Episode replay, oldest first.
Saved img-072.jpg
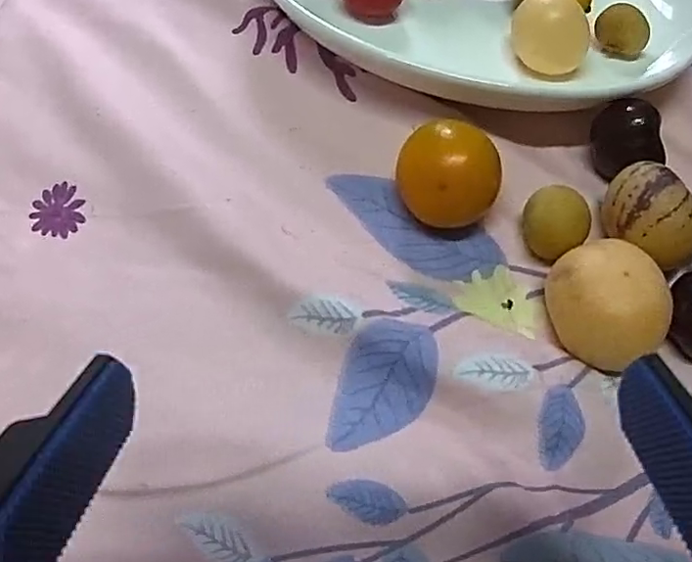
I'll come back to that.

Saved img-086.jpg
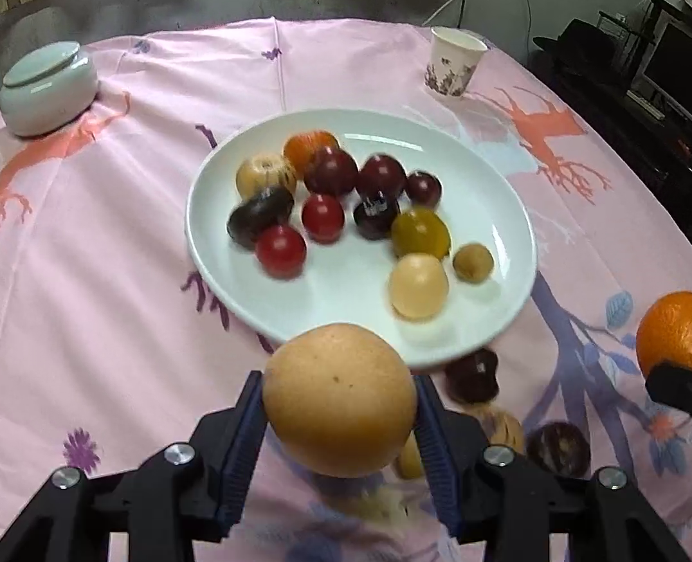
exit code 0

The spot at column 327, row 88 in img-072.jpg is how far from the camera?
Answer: 25.7 centimeters
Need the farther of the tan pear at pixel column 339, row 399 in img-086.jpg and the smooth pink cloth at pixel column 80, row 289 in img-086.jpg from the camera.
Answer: the smooth pink cloth
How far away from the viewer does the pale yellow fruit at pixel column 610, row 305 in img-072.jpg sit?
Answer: 17.6 centimeters
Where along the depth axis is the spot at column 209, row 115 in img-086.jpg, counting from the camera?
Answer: 37.1 centimeters
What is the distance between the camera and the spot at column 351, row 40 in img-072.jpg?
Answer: 22.3 centimeters
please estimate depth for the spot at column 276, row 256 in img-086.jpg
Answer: 24.2 centimeters
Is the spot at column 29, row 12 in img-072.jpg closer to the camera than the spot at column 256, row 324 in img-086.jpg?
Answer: no
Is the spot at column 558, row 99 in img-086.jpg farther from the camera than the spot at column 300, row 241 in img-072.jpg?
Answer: yes
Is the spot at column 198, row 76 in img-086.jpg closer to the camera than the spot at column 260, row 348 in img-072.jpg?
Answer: no
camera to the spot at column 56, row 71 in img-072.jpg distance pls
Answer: 25.9 centimeters
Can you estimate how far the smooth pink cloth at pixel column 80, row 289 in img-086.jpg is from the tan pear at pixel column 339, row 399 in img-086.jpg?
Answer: 23.4 centimeters
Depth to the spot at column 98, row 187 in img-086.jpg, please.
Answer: 29.5 centimeters
